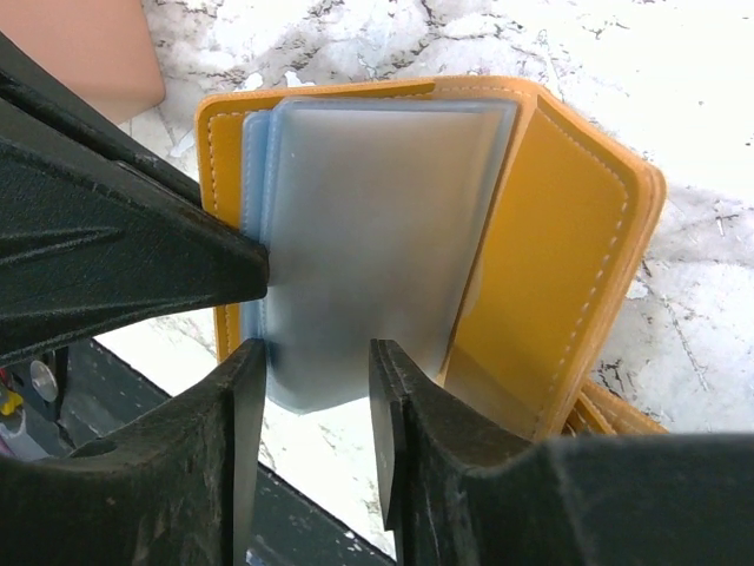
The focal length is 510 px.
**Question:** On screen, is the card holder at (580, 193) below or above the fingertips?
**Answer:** The card holder at (580, 193) appears above the fingertips in the camera image.

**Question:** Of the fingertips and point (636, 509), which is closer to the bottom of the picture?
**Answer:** Point (636, 509) is closer to the bottom edge than the fingertips.

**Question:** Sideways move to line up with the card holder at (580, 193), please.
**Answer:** It's 2.1in to the right.

